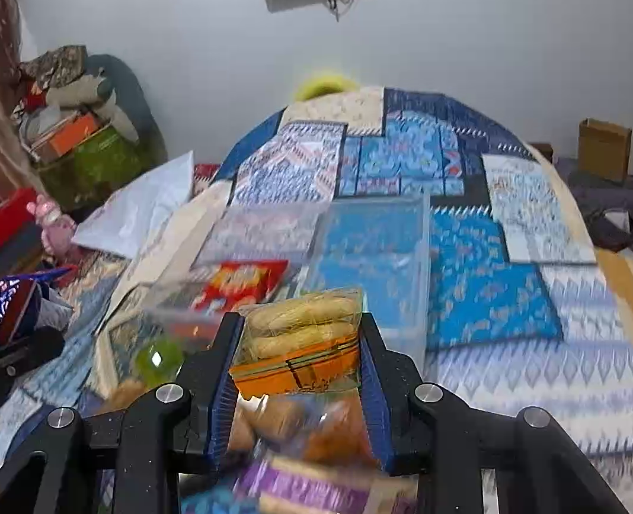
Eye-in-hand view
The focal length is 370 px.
Question: How far back from the lens is the spot at pixel 517,118? Report lengths in centimetres.
Answer: 124.1 centimetres

Question: Which one is closer up, the spot at pixel 559,301 or the spot at pixel 255,502?
Answer: The spot at pixel 255,502

Question: In this picture, how far from the camera is the spot at pixel 86,348? Report lengths in centimetres.
Answer: 44.4 centimetres

Question: What depth would a depth sensor at the camera report for the spot at pixel 172,361? Report lengths in centimetres.
Answer: 31.6 centimetres

Question: Would the spot at pixel 416,129 be farther from the viewpoint than the spot at pixel 223,117? Return a boolean.
Answer: False

